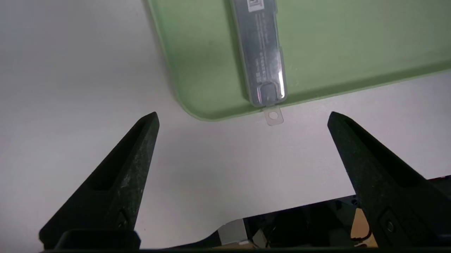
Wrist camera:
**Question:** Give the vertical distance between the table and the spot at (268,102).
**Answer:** Around 1.6 cm.

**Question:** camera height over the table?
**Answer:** Around 22.1 cm.

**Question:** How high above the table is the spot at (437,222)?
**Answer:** Around 17.6 cm.

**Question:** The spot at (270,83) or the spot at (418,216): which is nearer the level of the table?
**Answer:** The spot at (270,83).

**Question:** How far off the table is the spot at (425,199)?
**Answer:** Around 16.9 cm.

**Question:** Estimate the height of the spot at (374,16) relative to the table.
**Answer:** Around 0.0 cm.

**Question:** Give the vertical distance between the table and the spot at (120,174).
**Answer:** Around 15.2 cm.

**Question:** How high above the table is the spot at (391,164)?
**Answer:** Around 15.3 cm.

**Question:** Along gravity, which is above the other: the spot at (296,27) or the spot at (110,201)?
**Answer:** The spot at (110,201).

